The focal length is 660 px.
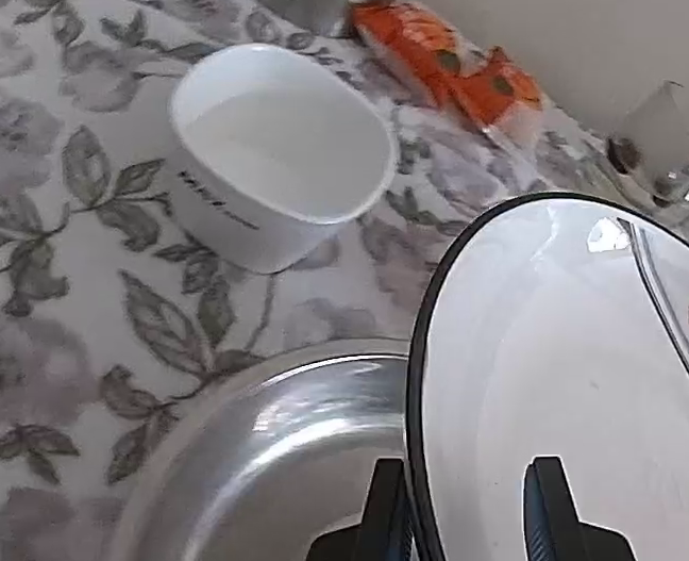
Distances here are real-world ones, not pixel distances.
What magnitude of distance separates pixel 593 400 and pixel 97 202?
248 millimetres

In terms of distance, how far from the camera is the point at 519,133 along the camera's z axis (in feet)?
1.53

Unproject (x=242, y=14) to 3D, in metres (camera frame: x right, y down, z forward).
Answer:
(-0.079, -0.191, 0.444)

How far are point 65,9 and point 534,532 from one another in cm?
40.4

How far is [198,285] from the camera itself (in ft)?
1.01

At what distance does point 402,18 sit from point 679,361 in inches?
13.82

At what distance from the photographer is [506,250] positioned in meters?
0.16

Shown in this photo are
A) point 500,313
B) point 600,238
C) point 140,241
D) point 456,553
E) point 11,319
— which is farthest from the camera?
point 140,241

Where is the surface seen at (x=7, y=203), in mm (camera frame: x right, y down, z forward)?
(-163, -37, 283)

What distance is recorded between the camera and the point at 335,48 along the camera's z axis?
0.47 meters

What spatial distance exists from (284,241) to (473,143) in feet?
0.75

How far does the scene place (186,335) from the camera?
0.29 m

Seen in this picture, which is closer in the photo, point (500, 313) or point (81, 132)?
point (500, 313)

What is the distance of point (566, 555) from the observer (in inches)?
3.30

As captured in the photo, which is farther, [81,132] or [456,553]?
[81,132]

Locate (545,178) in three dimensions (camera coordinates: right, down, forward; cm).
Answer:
(15.8, -8.2, 49.6)

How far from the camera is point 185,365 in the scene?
0.928ft

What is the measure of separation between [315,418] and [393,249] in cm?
15.7

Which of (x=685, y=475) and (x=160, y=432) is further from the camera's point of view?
(x=160, y=432)

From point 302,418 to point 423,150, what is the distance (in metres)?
0.26

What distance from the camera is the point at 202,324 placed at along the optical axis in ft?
0.98

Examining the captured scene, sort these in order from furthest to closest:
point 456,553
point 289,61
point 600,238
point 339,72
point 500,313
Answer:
point 339,72, point 289,61, point 600,238, point 500,313, point 456,553

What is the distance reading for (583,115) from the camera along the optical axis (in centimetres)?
61.8
